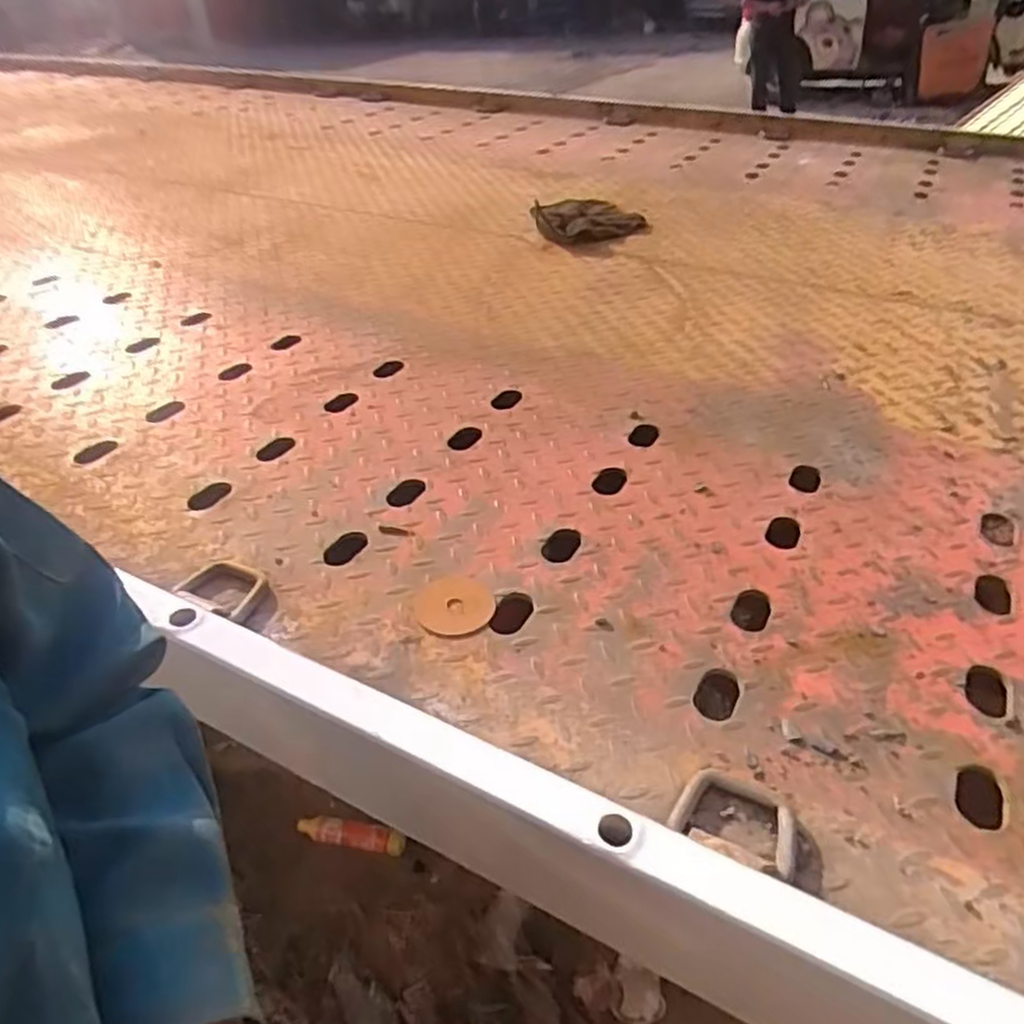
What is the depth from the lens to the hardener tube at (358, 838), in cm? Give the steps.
Edge pixels: (296, 824), (405, 844)
Physical size parallel to the image plane ≈ 23.8 cm
Apparent size = √((405 - 296)² + (844 - 824)²) = 111 px
Focal length ≈ 750 px
Depth = focal length × physical size / apparent size = 750 × 23.8 / 111 = 160.8 cm
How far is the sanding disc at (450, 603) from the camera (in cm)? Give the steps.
Edge pixels: (414, 607), (495, 607)
Physical size parallel to the image plane ≈ 7.8 cm
Apparent size = 495 - 414 = 81 px
Depth = focal length × physical size / apparent size = 750 × 7.8 / 81 = 72.2 cm
